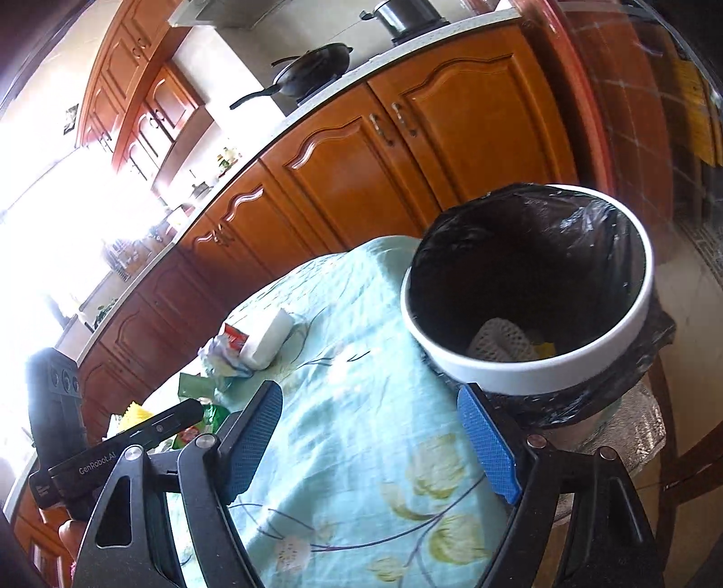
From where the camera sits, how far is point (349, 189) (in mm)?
814

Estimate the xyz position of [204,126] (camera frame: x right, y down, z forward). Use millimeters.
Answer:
(-955, -1079, 1158)

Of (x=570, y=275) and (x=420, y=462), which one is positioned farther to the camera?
(x=570, y=275)

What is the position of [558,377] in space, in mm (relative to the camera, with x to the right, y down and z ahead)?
(95, 34, 112)

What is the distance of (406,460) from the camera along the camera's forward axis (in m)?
0.15

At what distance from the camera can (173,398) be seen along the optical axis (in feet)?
1.45

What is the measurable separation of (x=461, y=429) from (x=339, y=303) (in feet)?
0.70

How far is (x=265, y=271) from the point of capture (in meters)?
1.22

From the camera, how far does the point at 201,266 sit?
52.79 inches

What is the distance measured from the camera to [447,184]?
71.6 centimetres

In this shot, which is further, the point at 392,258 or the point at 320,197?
the point at 320,197

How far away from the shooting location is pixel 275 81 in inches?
27.65

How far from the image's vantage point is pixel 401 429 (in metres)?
0.16

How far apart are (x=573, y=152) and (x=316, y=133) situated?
753 mm

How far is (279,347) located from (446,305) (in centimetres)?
19.8

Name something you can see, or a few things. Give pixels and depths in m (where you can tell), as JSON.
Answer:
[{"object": "bin", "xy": [532, 376], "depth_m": 0.117}, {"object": "low stand", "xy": [631, 433]}, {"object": "white foam net", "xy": [497, 339]}]

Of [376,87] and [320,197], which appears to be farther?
[320,197]

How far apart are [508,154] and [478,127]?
0.11 m
